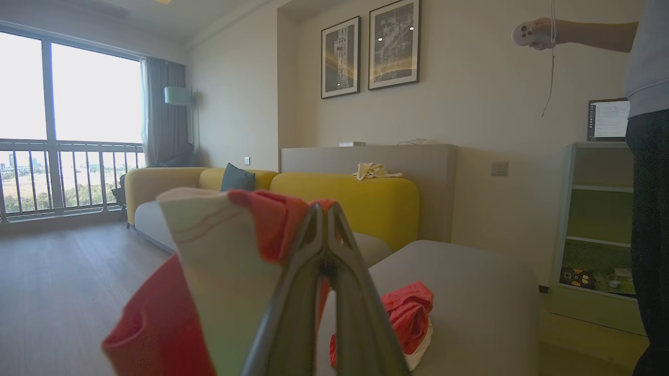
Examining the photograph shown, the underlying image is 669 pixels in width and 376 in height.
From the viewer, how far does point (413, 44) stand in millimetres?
1782

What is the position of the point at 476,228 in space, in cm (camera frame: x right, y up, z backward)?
(90.7, -30.2, -159.6)

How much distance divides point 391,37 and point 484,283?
5.730 feet

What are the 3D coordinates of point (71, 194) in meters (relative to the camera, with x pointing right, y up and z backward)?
(-2.825, -0.145, -2.655)

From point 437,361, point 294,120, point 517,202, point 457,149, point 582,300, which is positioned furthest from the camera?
point 294,120

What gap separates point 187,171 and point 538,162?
290.7 cm

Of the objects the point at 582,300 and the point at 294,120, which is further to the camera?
the point at 294,120

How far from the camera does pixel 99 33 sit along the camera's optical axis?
8.402 ft

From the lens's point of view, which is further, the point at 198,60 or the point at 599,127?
the point at 198,60

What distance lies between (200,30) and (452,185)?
10.469 ft

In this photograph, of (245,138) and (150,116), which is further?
(150,116)

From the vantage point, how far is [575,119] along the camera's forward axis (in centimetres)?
128.3

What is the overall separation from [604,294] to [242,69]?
3.141 m

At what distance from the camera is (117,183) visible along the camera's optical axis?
2860 mm

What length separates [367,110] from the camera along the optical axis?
204.1cm

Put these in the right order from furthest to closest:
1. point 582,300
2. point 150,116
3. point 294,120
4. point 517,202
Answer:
point 150,116
point 294,120
point 517,202
point 582,300

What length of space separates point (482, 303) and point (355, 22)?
2.122m

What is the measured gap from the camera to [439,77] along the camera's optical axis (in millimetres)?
1691

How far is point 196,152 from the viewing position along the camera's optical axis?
3264 millimetres

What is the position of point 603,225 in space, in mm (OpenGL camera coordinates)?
(1328, -219, -1183)

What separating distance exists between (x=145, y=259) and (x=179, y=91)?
207.1cm

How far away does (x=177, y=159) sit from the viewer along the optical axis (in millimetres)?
3083

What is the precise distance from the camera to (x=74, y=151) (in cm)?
264.3
